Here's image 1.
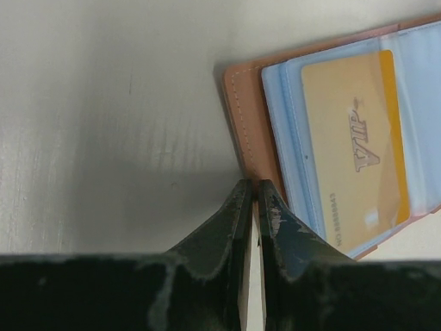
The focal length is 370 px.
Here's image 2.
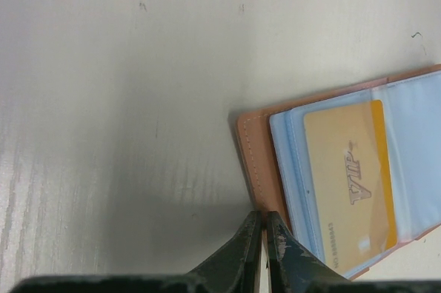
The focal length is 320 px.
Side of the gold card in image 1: right.
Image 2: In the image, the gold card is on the right.
